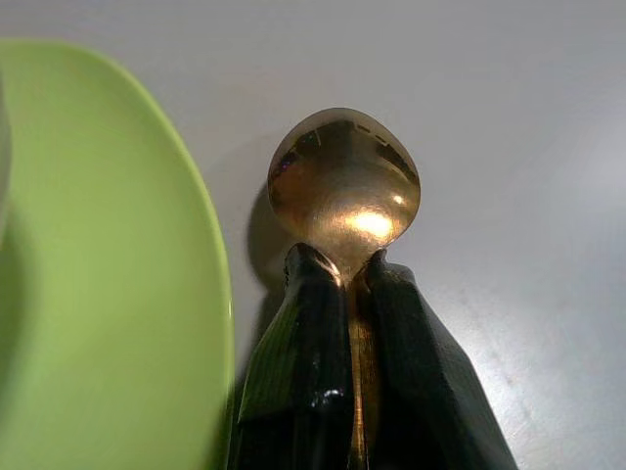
the camera and the polished gold-toned spoon seen at (345,187) less than 20cm apart? Answer: yes
the camera and pixel (254,217) less than 20cm apart? Answer: yes
the camera and pixel (396,214) less than 7cm apart? Answer: no
the camera and pixel (531,351) less than 20cm apart? Answer: yes
the camera and pixel (601,307) less than 5.5cm apart? Answer: no
the camera and pixel (252,298) less than 6.7cm apart? Answer: no
How long would a straight line from pixel (396,214) to the polished gold-toned spoon seen at (345,187) be (cm)? Answer: 1.4cm
